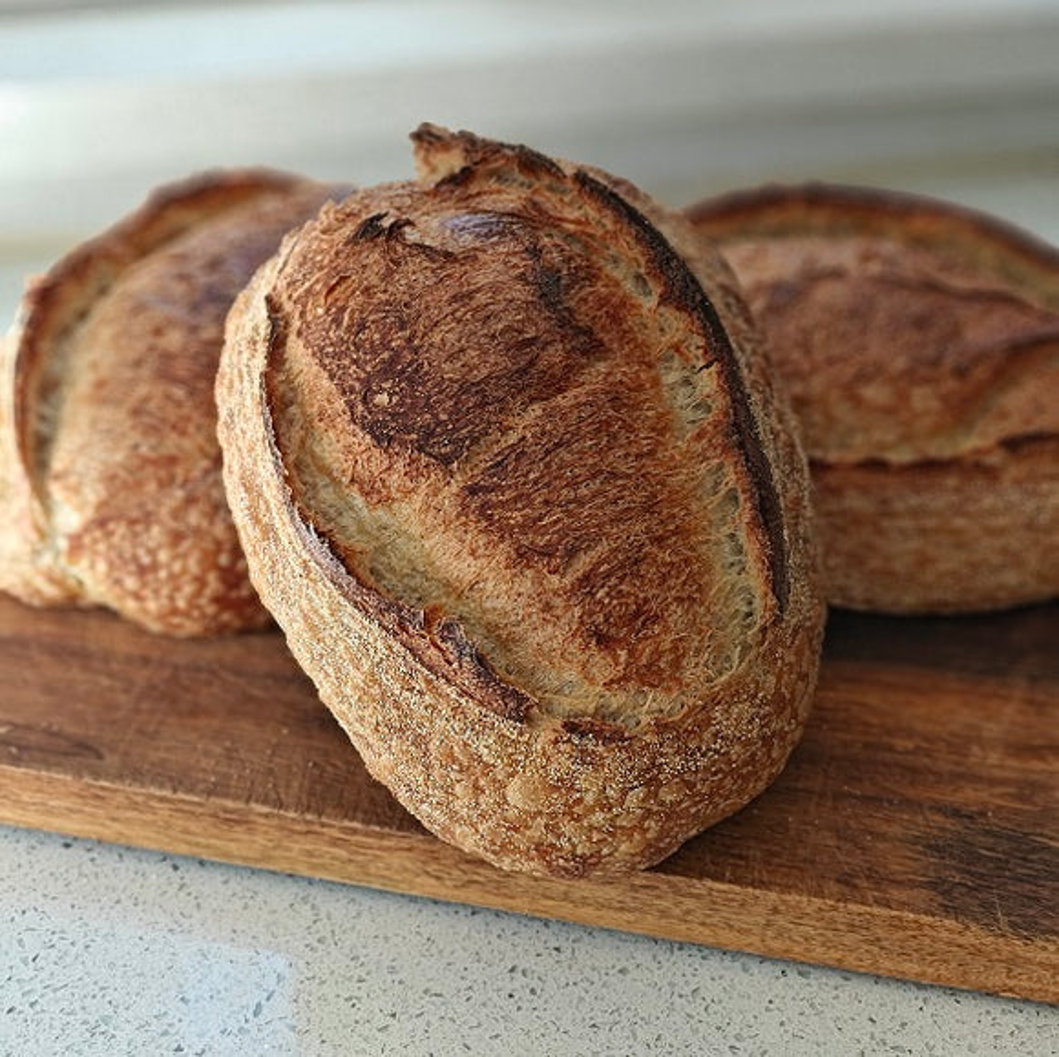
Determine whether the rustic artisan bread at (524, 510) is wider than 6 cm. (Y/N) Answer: Y
